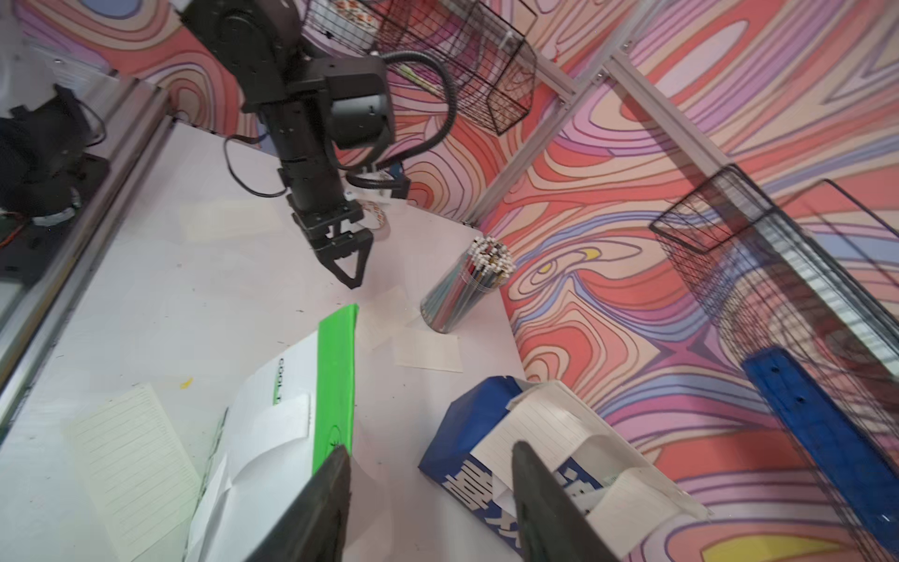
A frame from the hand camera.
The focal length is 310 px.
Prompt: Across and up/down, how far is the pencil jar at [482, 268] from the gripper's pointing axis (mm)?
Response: right 71 millimetres, down 117 millimetres

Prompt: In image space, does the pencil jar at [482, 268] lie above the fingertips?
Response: yes

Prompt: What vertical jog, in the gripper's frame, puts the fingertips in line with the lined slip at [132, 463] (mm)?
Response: down 203 millimetres

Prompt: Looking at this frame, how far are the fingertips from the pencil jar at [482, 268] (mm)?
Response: ~414 millimetres

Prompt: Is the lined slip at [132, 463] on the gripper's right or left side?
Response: left

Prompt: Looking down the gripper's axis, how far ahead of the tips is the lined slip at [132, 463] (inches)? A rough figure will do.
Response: ~5 inches

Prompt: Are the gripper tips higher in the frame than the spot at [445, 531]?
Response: yes

